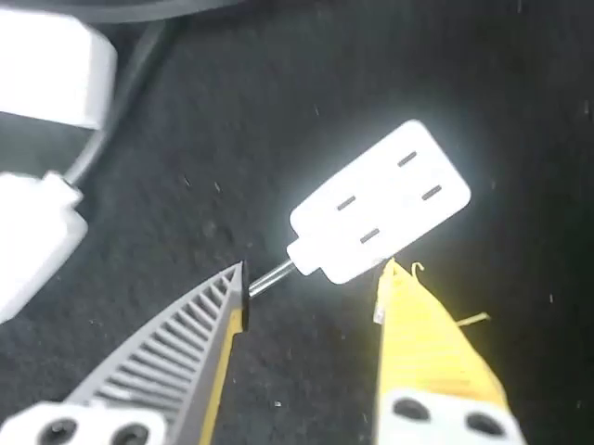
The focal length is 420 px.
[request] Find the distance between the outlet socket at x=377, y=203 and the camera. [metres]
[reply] 0.123 metres
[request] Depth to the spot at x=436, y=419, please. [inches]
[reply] 2.6 inches
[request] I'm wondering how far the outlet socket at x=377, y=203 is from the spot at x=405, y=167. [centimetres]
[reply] 1.3 centimetres
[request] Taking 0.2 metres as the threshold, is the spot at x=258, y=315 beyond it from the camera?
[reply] nope
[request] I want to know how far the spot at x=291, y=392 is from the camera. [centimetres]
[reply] 15.3 centimetres
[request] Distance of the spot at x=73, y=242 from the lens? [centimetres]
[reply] 14.7 centimetres
